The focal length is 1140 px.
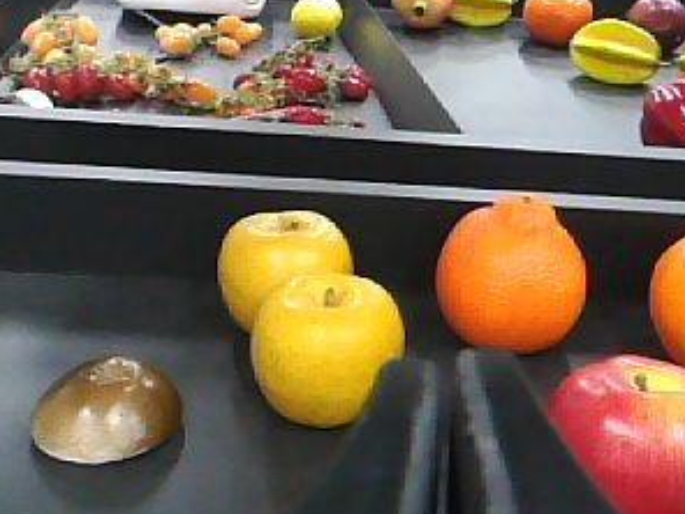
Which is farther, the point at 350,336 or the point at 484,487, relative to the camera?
the point at 350,336

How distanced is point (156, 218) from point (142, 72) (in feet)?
1.267

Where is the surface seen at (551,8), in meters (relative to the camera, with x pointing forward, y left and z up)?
(1.377, -0.258, 0.306)

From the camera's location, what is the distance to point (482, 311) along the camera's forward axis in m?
0.690

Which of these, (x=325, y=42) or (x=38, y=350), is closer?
(x=38, y=350)

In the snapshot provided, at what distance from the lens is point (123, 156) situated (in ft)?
2.837

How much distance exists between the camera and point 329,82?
3.733 feet

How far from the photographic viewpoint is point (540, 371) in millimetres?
704

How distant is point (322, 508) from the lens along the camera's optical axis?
0.291ft

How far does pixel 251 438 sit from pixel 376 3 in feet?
3.159

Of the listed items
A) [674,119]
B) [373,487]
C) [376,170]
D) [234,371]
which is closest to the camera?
[373,487]

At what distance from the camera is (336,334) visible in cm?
60.7

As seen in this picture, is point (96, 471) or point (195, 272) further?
point (195, 272)

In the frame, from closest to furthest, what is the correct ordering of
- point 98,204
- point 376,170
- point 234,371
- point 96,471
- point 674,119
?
point 96,471
point 234,371
point 98,204
point 376,170
point 674,119

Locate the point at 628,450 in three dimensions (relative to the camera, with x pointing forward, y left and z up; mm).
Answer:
(513, -128, -86)

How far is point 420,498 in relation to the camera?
0.090 m

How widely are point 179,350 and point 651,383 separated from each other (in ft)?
0.963

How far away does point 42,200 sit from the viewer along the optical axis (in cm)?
76.3

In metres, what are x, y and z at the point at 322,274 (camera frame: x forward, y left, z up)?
(0.650, 0.011, -0.010)

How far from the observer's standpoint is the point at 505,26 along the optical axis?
1.477m

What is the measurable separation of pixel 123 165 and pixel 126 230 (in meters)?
0.110

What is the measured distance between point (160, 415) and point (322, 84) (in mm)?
570

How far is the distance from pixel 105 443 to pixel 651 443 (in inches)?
10.60
